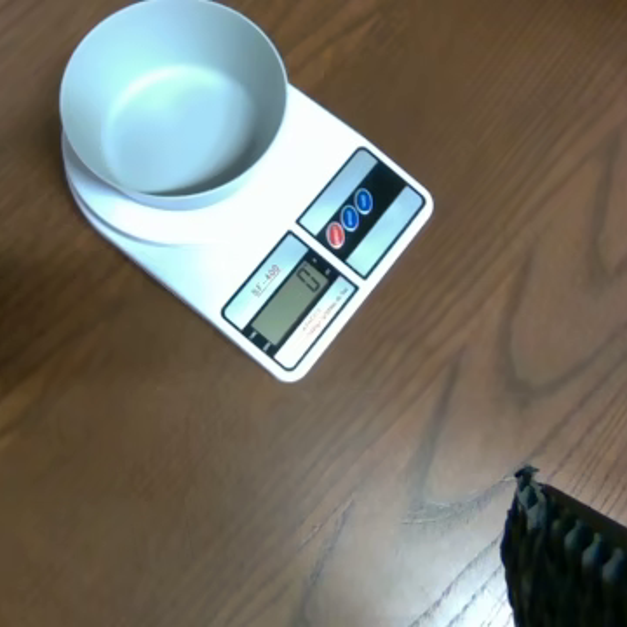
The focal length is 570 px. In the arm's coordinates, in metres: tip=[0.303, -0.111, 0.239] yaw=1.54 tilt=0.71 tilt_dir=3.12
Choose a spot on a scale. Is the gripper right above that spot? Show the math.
Scale: at (272, 258)
Going straight down, the gripper lands at: (245, 474)
Error right in the picture ≈ 0.015 m
Error up in the picture ≈ 0.127 m
Picture right, in the arm's axes = (cos(yaw), sin(yaw)) = (cos(1.54), sin(1.54)) = (0.031, 1.000)
Picture up, in the arm's axes = (-sin(yaw), cos(yaw)) = (-1.000, 0.031)
Move = error right × picture right + error up × picture up = 0.015 × (0.031, 1.000) + 0.127 × (-1.000, 0.031) = (-0.127, 0.019) m
Target = tip + move = (0.303, -0.111) + (-0.127, 0.019) = (0.176, -0.092) m
Distance to move = √((-0.127)² + 0.019²) = 0.128 m
Lined up (within 0.02 m)? 0.128 ≥ 0.02, so no
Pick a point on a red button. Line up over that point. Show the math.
Red button: at (335, 232)
Going straight down, the gripper lands at: (245, 474)
Error right in the picture ≈ 0.054 m
Error up in the picture ≈ 0.145 m
Picture right, in the arm's axes = (cos(yaw), sin(yaw)) = (cos(1.54), sin(1.54)) = (0.031, 1.000)
Picture up, in the arm's axes = (-sin(yaw), cos(yaw)) = (-1.000, 0.031)
Move = error right × picture right + error up × picture up = 0.054 × (0.031, 1.000) + 0.145 × (-1.000, 0.031) = (-0.143, 0.058) m
Target = tip + move = (0.303, -0.111) + (-0.143, 0.058) = (0.160, -0.053) m
Distance to move = √((-0.143)² + 0.058²) = 0.154 m
Lined up before moving (within 0.02 m)? 0.154 ≥ 0.02, so no
